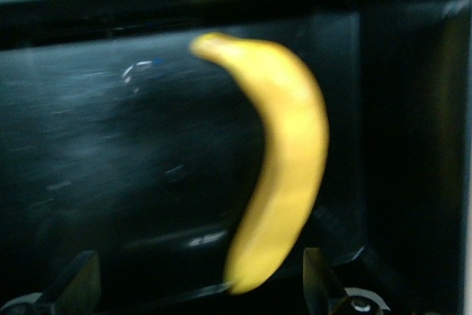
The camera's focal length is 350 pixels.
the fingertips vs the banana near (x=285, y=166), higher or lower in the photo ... lower
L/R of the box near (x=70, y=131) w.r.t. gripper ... left
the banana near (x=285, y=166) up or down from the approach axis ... up
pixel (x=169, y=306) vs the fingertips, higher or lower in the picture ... lower
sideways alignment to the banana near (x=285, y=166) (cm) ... 5.0 right
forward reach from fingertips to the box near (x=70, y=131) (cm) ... 7.9
